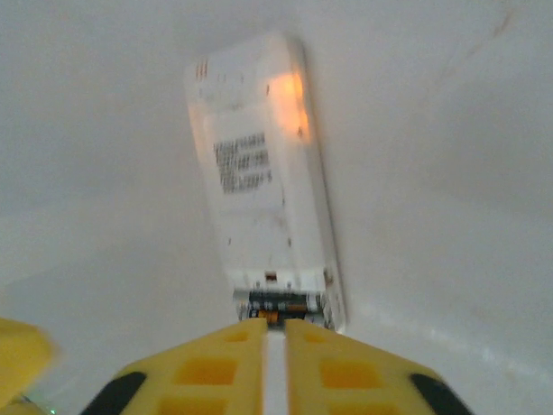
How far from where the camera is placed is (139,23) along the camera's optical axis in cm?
17.7

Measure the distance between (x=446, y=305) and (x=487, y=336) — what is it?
18 millimetres

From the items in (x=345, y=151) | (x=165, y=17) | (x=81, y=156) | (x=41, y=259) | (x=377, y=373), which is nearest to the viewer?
(x=377, y=373)

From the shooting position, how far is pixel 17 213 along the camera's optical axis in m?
0.28

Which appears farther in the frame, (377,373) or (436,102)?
(436,102)

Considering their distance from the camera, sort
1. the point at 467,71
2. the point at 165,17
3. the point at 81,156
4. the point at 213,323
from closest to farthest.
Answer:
the point at 467,71, the point at 165,17, the point at 213,323, the point at 81,156

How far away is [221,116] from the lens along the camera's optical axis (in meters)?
0.14

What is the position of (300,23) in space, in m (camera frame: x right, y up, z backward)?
(0.010, 0.072, -0.139)

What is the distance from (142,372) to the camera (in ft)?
0.21

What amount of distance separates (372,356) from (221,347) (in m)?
0.03

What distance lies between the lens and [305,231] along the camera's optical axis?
13.9 cm

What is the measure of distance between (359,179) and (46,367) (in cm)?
13.7

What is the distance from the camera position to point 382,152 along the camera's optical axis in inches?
5.32

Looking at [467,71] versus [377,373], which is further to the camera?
[467,71]

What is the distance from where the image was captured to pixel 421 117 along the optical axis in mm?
126

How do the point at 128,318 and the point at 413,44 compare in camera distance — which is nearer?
the point at 413,44

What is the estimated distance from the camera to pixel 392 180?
0.14 metres

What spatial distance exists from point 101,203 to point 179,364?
184 mm

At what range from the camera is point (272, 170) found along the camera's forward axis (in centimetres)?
13.9

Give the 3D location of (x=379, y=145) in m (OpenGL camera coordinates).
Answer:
(0.039, 0.023, -0.135)

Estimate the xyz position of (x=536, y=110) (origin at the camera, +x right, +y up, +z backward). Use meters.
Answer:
(0.081, 0.030, -0.110)

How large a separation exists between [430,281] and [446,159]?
47 mm

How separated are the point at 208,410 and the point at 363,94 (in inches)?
4.57
